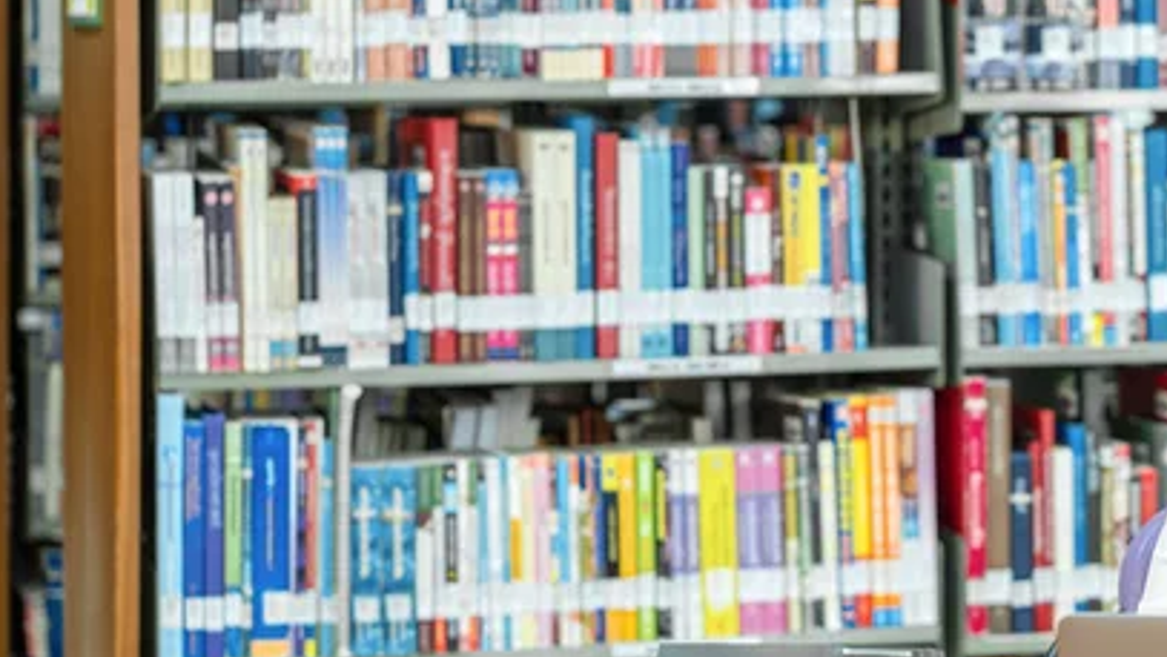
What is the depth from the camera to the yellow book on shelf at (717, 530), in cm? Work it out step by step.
Opposite edges: (715, 447), (720, 637)
Actual span across the line of sight ≈ 25.5 cm
Span in the image = √((720 − 715)² + (637 − 447)²) = 190 px
Focal length ≈ 4100 px
Depth = focal length × actual span / span in the image = 4100 × 25.5 / 190 = 550.3 cm
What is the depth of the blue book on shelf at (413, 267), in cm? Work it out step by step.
Opposite edges: (413, 170), (414, 364)
Actual span across the line of sight ≈ 25.3 cm
Span in the image = √((414 − 413)² + (364 − 170)²) = 194 px
Depth = focal length × actual span / span in the image = 4100 × 25.3 / 194 = 534.7 cm
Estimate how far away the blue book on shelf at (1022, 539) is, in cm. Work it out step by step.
Opposite edges: (1022, 449), (1022, 632)
Actual span across the line of sight ≈ 24.9 cm
Span in the image = 632 − 449 = 183 px
Depth = focal length × actual span / span in the image = 4100 × 24.9 / 183 = 557.9 cm
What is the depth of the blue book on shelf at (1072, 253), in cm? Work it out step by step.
Opposite edges: (1071, 162), (1077, 345)
Actual span across the line of sight ≈ 24.9 cm
Span in the image = √((1077 − 1071)² + (345 − 162)²) = 183 px
Depth = focal length × actual span / span in the image = 4100 × 24.9 / 183 = 557.9 cm
